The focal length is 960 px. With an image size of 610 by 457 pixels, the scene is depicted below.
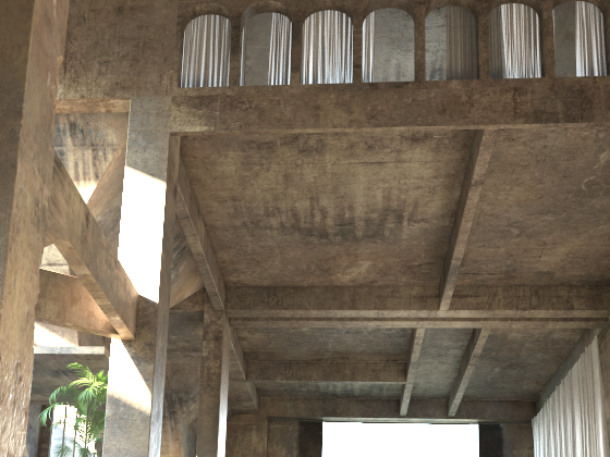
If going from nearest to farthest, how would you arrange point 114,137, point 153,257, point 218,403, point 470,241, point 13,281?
point 13,281, point 153,257, point 114,137, point 470,241, point 218,403

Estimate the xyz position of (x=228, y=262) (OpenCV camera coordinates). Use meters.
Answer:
(-1.56, 0.69, 19.58)

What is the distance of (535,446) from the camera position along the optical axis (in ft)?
90.1

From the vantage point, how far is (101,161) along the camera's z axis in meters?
14.7

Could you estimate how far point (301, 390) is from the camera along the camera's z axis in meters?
28.2

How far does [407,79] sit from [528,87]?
7706 mm

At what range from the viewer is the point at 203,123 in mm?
13952

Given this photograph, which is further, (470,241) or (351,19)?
(470,241)

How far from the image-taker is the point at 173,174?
1411cm

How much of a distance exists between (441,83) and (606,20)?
8.15ft

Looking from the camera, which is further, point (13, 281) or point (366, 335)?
point (366, 335)

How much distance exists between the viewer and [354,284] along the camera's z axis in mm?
20533

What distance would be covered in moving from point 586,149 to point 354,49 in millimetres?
3984

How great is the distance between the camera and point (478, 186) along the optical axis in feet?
50.3

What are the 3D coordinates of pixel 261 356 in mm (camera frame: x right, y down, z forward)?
(-1128, 3354, 25237)

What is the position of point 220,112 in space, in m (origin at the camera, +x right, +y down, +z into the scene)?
(-1.20, -1.60, 14.01)

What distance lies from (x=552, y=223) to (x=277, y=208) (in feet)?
16.2

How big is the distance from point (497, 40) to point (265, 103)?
137 inches

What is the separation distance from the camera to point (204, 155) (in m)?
15.7

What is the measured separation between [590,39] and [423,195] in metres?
3.67

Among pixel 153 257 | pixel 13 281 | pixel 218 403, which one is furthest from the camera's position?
pixel 218 403

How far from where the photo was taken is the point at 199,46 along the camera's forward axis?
1492 cm

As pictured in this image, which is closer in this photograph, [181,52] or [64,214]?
[64,214]
